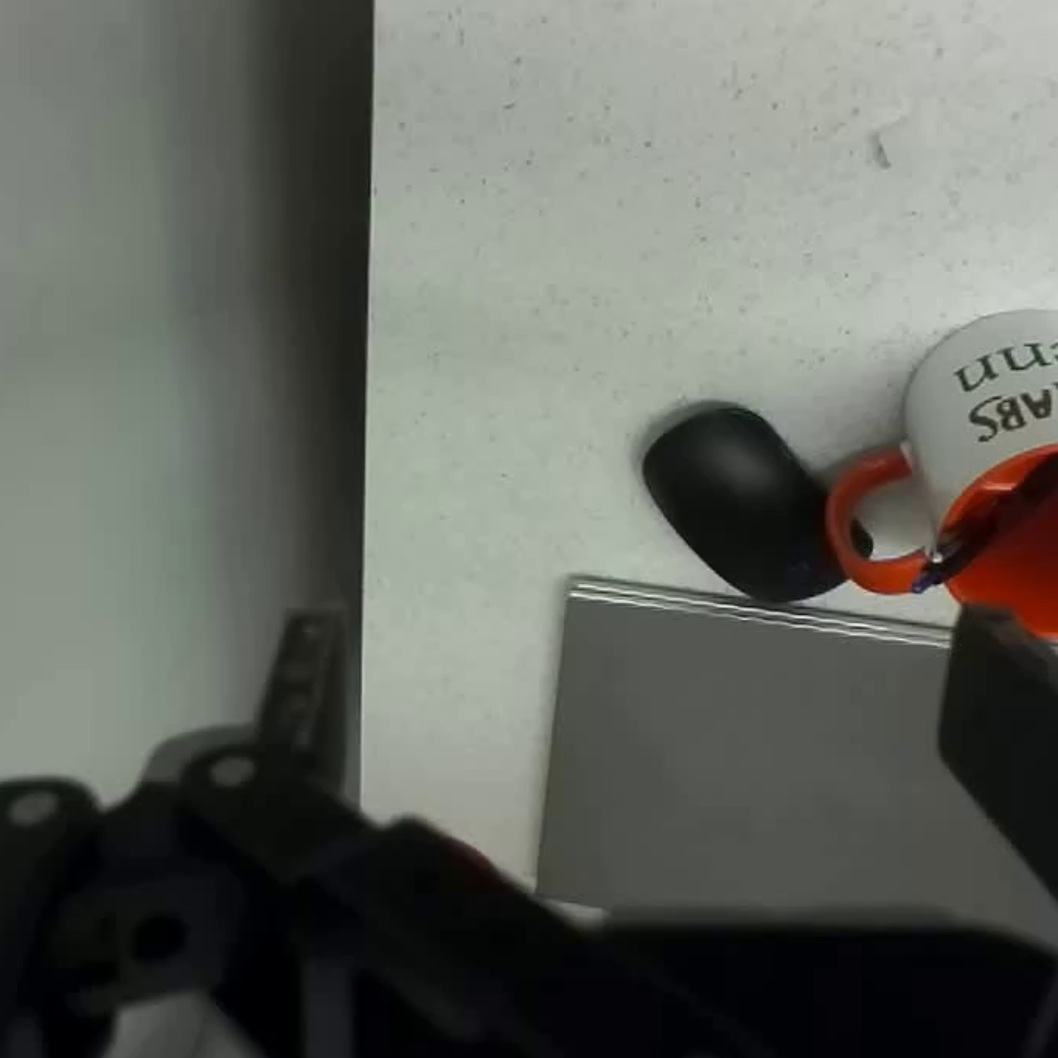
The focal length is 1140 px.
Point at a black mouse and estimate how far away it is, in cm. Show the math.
Pixel: (737, 497)
Edges: (696, 555), (802, 460)
Span in pixels = √((802 - 696)² + (555 - 460)²) = 142 px
Real span ≈ 6.1 cm
Depth = focal length × real span / span in pixels = 1140 × 6.1 / 142 = 49.0 cm
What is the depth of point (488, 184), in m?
0.46
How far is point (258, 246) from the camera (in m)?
0.58
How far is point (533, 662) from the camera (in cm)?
59.6
